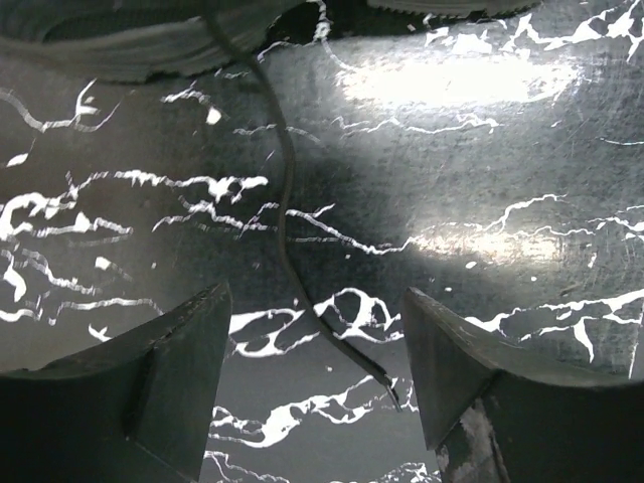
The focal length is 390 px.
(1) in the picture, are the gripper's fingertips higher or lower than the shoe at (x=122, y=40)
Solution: Lower
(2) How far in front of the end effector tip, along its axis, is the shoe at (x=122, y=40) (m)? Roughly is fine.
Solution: Approx. 0.06 m
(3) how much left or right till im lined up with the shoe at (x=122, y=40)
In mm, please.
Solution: 67 mm to the left
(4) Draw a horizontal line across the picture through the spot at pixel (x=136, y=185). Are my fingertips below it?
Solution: Yes
